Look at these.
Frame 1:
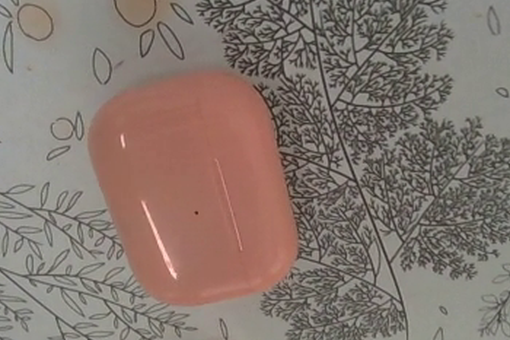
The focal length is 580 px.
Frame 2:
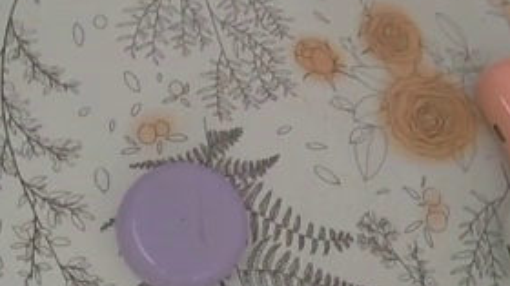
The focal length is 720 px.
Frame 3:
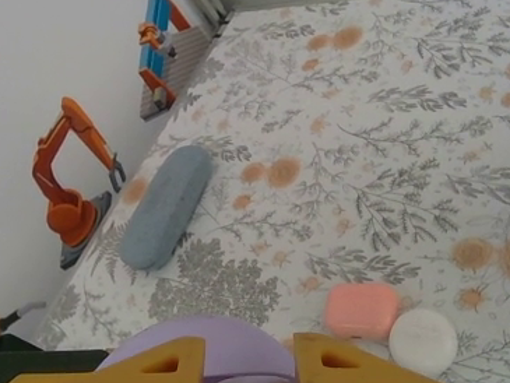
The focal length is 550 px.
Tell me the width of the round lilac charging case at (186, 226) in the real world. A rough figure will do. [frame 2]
2 inches
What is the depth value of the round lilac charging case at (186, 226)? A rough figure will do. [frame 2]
10 inches
